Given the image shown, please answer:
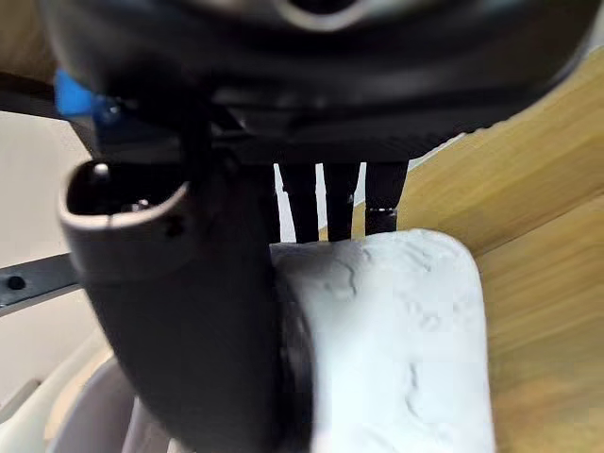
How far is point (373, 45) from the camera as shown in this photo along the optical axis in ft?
0.140

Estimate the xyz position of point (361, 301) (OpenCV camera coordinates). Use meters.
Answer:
(0.015, 0.020, 0.081)

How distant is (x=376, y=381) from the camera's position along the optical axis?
0.072 meters

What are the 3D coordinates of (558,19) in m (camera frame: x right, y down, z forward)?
(0.037, -0.031, 0.041)

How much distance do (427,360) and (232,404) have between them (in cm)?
5.0

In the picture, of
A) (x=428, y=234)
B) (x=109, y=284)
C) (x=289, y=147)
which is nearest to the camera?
(x=109, y=284)

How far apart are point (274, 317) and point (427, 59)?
61 millimetres

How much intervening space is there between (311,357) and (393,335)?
2.3 cm

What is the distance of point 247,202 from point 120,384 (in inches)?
3.84

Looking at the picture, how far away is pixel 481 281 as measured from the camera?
152 millimetres

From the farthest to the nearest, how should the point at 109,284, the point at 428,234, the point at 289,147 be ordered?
the point at 428,234
the point at 289,147
the point at 109,284

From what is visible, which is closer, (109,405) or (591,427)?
(591,427)

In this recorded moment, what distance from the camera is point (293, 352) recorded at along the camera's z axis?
7.8cm

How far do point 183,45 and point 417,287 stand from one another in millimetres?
79

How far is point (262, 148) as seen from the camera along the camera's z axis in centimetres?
6.8

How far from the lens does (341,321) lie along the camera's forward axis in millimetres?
78

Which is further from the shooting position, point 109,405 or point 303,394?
point 109,405

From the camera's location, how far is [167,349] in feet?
0.179

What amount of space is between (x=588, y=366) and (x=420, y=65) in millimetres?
115

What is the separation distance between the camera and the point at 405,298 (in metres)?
0.083

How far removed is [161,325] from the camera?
5.2 centimetres

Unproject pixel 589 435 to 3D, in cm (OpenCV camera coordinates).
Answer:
(8.2, 6.0, 8.0)
